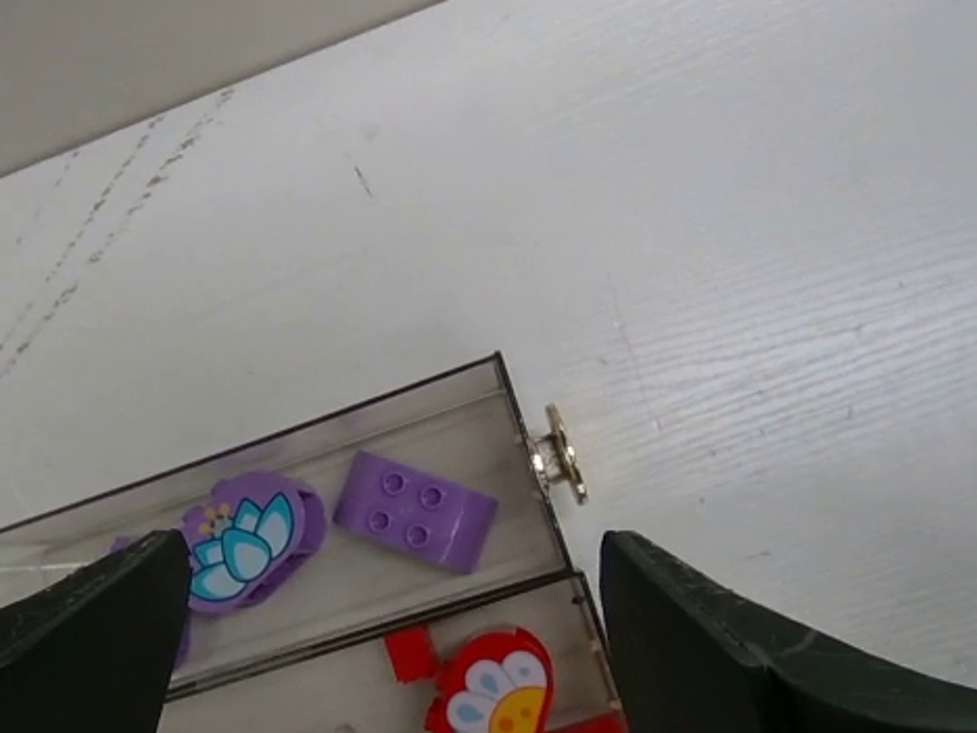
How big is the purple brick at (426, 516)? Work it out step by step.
True size ≈ 6.2 cm
Opposite edges: (342, 487), (486, 538)
Size in pixels = √((486 - 342)² + (538 - 487)²) = 153 px
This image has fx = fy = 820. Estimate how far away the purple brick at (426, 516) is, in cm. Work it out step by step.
Depth = focal length · true size / size in pixels = 820 · 6.2 / 153 = 33.2 cm
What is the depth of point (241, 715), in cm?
34.7
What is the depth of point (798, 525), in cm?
32.0
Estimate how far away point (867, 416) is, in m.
0.320
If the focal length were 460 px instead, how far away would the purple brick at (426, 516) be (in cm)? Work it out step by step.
Depth = focal length · true size / size in pixels = 460 · 6.2 / 153 = 18.6 cm
